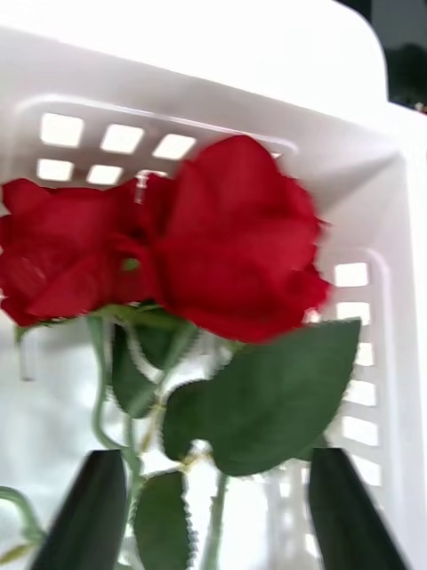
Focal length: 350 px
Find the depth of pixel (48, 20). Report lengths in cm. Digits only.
20.5

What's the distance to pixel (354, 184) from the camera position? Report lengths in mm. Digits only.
202

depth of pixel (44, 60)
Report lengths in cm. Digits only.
10.0

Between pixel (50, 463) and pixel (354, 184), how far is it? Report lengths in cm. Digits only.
23.3

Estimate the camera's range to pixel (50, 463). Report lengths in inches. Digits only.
7.5

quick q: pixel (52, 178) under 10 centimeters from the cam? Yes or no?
No.

